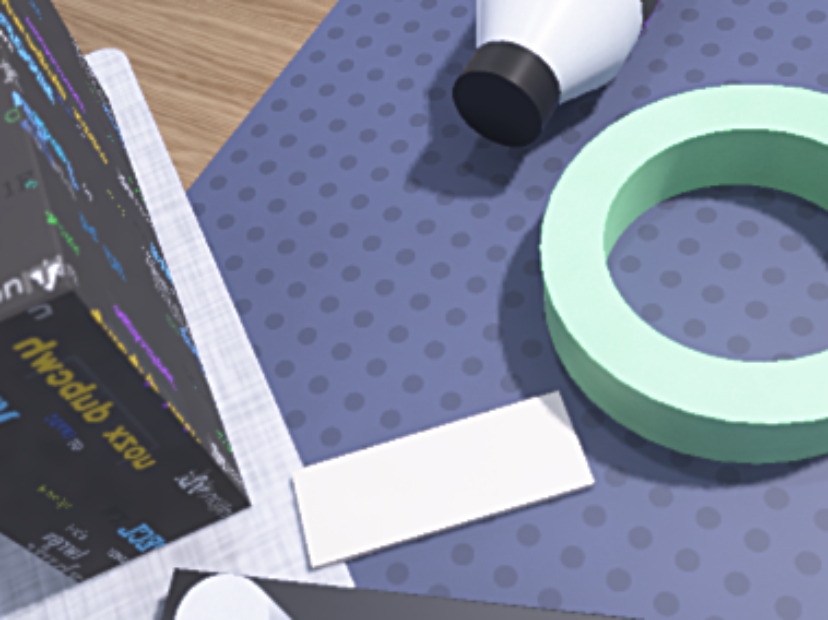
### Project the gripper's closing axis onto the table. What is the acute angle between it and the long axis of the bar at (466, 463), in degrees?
14

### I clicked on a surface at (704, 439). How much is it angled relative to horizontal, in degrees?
90

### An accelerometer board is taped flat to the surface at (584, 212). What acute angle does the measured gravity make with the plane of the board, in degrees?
90

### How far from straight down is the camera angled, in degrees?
34

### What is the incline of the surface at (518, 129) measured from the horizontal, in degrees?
90

